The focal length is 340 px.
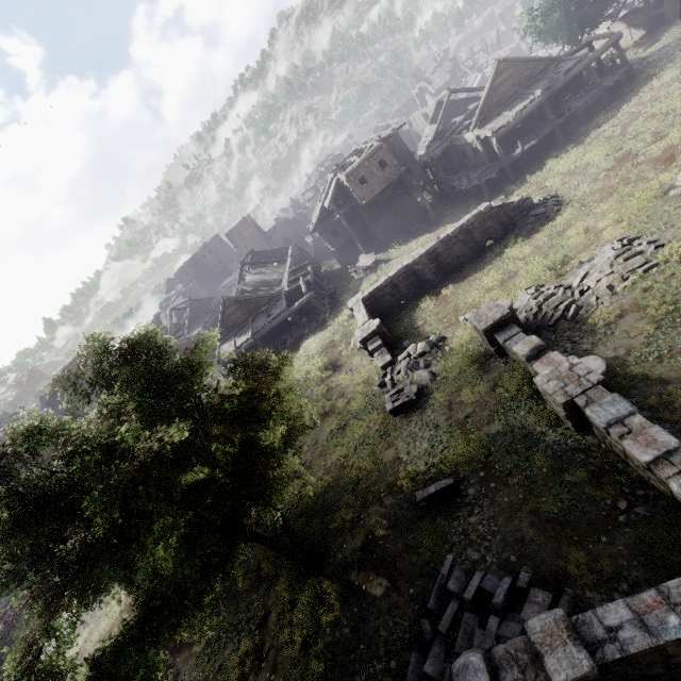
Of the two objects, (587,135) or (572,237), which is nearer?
(572,237)

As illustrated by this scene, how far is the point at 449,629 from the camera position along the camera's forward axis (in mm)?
7684

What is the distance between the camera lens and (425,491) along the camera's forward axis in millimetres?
10578

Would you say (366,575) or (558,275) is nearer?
(366,575)

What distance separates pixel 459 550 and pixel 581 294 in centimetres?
1091

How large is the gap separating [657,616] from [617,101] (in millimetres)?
35588

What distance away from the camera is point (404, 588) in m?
9.16

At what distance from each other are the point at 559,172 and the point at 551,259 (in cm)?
1255

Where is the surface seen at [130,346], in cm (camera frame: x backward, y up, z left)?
(-798, -14, 493)

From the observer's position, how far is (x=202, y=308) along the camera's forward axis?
150ft

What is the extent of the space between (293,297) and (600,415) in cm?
2654

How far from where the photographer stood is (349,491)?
13.4m

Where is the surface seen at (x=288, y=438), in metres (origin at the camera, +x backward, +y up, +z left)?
(-10.60, -3.06, 1.61)

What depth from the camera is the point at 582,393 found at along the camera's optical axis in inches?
356

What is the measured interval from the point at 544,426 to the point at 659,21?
48.4m

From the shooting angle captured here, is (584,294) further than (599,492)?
Yes

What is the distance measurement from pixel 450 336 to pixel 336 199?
98.2ft

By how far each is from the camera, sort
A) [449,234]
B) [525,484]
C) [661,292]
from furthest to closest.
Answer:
[449,234]
[661,292]
[525,484]

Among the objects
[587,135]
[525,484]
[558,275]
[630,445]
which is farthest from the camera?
[587,135]

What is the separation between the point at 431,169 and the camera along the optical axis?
3616cm

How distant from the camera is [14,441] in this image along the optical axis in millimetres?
5930

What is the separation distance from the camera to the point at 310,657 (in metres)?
9.38

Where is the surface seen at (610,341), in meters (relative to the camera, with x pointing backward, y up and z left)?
(-11.30, -0.02, -8.96)
